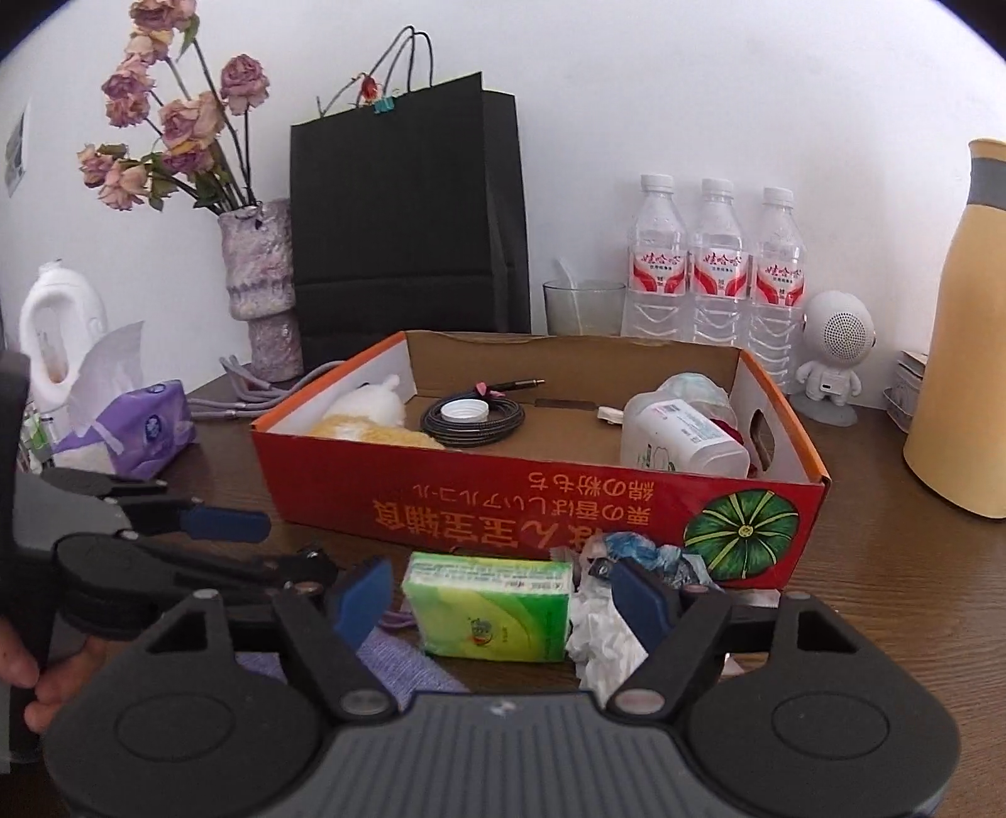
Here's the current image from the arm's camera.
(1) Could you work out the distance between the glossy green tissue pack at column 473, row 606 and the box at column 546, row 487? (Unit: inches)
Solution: 2.8 inches or so.
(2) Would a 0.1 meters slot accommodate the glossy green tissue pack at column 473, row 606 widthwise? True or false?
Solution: True
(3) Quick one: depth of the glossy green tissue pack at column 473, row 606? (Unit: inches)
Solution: Looks like 6.9 inches.
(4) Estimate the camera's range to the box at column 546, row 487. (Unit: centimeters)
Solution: 22.0 centimeters, roughly.
